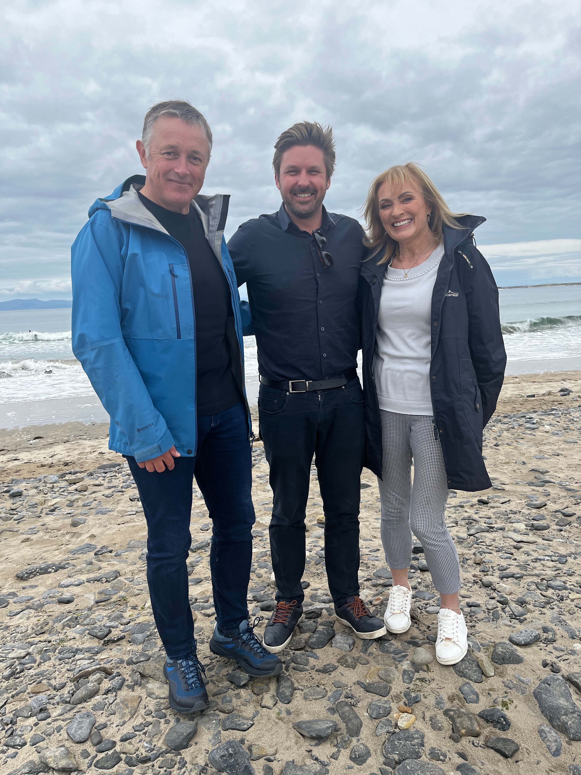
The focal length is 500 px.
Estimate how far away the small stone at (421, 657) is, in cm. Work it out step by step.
Opposite edges: (410, 658), (434, 658)
True span ≈ 14.5 cm
Span in the image = 434 - 410 = 24 px
Distance from the camera = focal length * true span / span in the image = 500 * 14.5 / 24 = 302.1 cm
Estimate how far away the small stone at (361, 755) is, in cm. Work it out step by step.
Opposite edges: (366, 745), (353, 762)
True span ≈ 10.5 cm
Span in the image = sqrt((366 - 353)^2 + (762 - 745)^2) = 21 px
Distance from the camera = focal length * true span / span in the image = 500 * 10.5 / 21 = 250.0 cm
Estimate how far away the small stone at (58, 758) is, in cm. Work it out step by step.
Opposite edges: (38, 758), (74, 758)
True span ≈ 18.0 cm
Span in the image = 74 - 38 = 36 px
Distance from the camera = focal length * true span / span in the image = 500 * 18.0 / 36 = 250.0 cm
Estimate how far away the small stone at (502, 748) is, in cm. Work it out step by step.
Opposite edges: (490, 738), (516, 753)
True span ≈ 14.5 cm
Span in the image = sqrt((516 - 490)^2 + (753 - 738)^2) = 30 px
Distance from the camera = focal length * true span / span in the image = 500 * 14.5 / 30 = 241.7 cm
